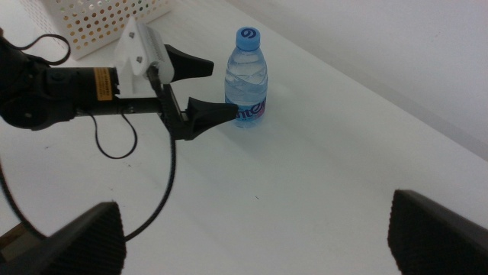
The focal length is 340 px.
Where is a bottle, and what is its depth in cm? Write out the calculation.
Location: (247, 78)
Endpoints: (225, 77), (267, 77)
Span in the image = 267 − 225 = 42 px
Physical span ≈ 6.1 cm
Distance = focal length × physical span / span in the image = 340 × 6.1 / 42 = 49.4 cm
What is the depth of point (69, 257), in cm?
8.7
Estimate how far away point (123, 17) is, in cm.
66.2
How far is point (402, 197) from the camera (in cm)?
11.0
